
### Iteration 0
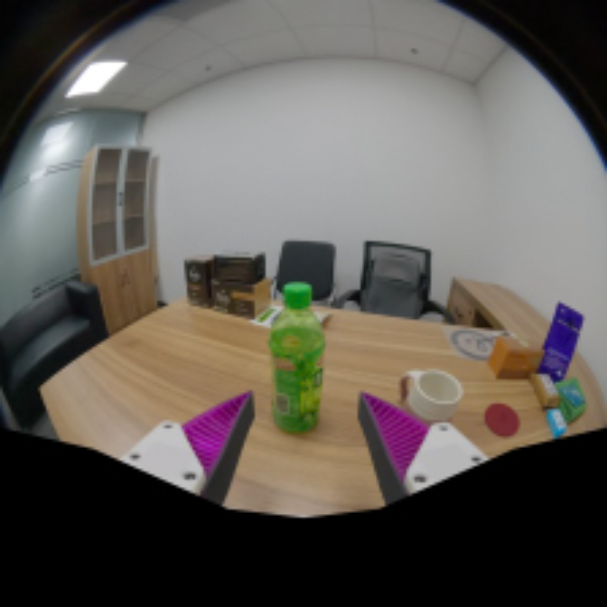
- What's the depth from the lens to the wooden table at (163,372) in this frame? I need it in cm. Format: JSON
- {"answer_cm": 40.6}
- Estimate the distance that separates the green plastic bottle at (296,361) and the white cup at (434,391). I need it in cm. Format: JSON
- {"answer_cm": 23.3}
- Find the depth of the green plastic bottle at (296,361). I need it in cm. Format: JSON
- {"answer_cm": 25.8}

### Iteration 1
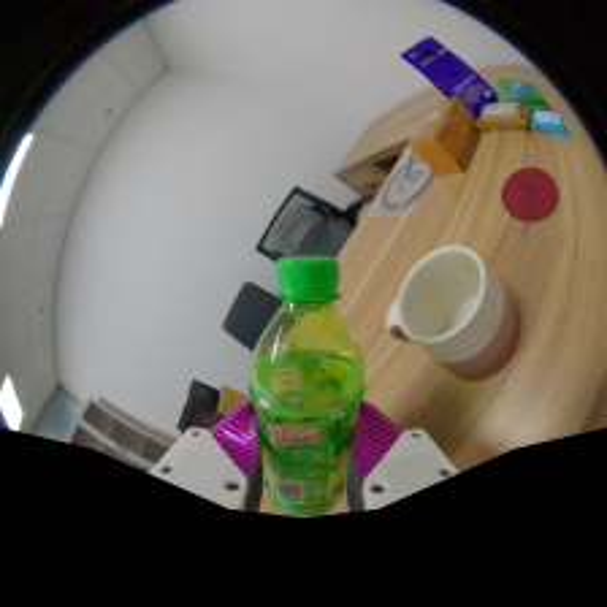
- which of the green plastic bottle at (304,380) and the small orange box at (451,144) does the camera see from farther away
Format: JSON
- {"answer": "small orange box"}
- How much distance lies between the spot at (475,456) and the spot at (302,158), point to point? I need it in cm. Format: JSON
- {"answer_cm": 162.6}
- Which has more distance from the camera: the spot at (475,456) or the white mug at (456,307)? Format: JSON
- {"answer": "white mug at (456,307)"}
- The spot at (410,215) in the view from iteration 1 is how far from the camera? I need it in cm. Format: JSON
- {"answer_cm": 34.4}
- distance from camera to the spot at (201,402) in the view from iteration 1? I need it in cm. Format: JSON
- {"answer_cm": 43.9}

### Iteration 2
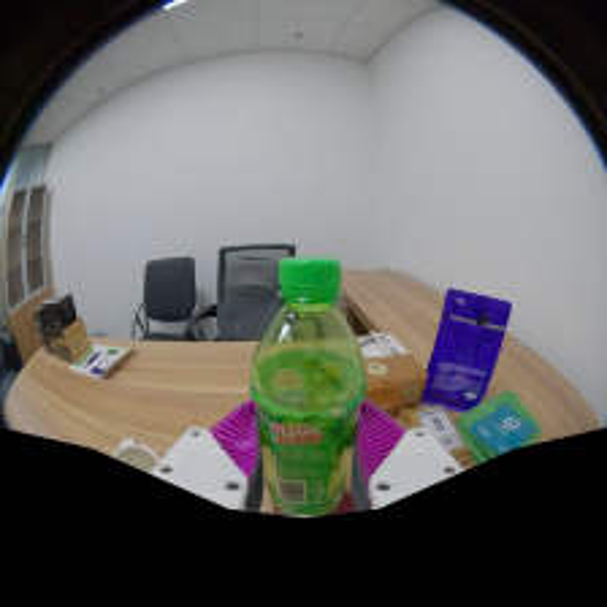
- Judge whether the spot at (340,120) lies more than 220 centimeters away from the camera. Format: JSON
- {"answer": false}
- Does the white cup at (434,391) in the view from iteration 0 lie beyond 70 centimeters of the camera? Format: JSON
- {"answer": false}
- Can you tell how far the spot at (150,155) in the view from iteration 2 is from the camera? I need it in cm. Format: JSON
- {"answer_cm": 115.9}
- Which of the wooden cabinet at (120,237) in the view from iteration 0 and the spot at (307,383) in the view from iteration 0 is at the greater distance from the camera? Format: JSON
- {"answer": "wooden cabinet at (120,237) in the view from iteration 0"}
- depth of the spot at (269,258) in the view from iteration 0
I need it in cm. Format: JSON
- {"answer_cm": 189.2}
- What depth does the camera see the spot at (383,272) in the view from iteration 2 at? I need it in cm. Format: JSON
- {"answer_cm": 131.4}
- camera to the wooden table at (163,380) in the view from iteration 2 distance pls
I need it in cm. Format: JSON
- {"answer_cm": 37.9}
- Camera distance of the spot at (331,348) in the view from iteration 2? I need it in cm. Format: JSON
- {"answer_cm": 9.2}
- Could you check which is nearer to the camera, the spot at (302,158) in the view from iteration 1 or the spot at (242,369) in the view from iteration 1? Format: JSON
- {"answer": "spot at (302,158) in the view from iteration 1"}
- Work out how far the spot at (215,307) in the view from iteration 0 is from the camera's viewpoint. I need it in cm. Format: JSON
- {"answer_cm": 70.0}
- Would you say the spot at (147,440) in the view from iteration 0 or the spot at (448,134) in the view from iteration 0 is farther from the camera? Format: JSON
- {"answer": "spot at (448,134) in the view from iteration 0"}
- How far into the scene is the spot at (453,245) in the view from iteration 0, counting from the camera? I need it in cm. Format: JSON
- {"answer_cm": 143.2}
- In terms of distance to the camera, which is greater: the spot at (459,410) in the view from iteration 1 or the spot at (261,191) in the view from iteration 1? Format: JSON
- {"answer": "spot at (261,191) in the view from iteration 1"}
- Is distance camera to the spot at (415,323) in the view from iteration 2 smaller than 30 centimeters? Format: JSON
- {"answer": false}
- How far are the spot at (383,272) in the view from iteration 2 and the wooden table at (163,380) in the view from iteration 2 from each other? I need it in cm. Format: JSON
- {"answer_cm": 122.7}
